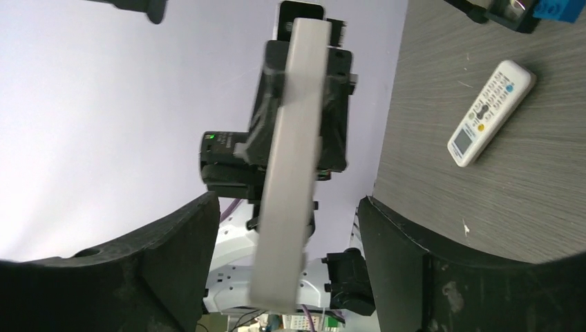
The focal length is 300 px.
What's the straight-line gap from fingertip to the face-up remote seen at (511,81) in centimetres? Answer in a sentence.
I estimate 32 cm.

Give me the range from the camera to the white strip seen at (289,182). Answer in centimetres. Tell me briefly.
Approximately 13 cm.

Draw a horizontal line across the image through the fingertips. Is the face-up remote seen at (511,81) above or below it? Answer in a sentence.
In the image, the face-up remote seen at (511,81) is above the fingertips.

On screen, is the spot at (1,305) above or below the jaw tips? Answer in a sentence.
The spot at (1,305) appears below the jaw tips in the photo.

